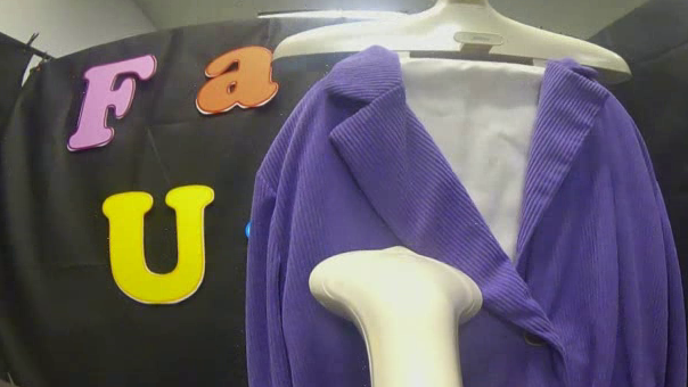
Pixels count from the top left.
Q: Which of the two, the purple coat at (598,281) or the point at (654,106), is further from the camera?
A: point at (654,106)
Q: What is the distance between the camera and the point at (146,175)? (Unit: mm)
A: 895
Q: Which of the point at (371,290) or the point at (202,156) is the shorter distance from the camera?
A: point at (371,290)
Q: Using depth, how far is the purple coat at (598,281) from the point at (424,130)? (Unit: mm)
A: 201
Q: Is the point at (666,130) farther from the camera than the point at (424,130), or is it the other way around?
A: point at (666,130)
